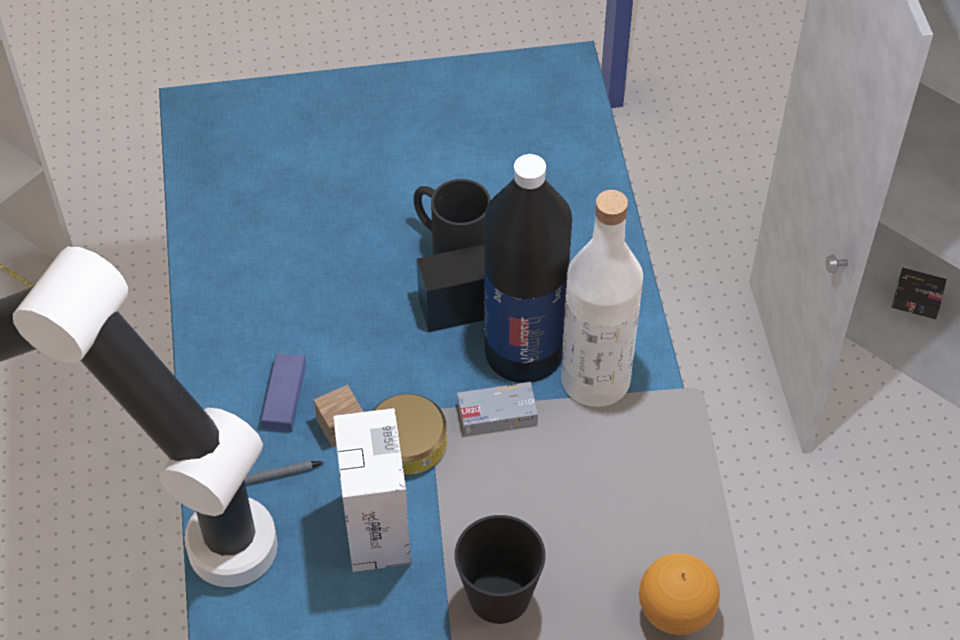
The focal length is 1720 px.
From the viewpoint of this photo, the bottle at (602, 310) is 1.72m away.
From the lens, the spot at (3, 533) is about 2.76m away.
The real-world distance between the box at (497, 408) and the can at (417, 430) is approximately 0.09m.
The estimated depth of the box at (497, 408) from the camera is 1.84m.
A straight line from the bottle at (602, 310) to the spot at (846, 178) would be 0.82m long.
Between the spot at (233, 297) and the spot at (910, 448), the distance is 1.36m.
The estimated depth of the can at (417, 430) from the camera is 1.81m.
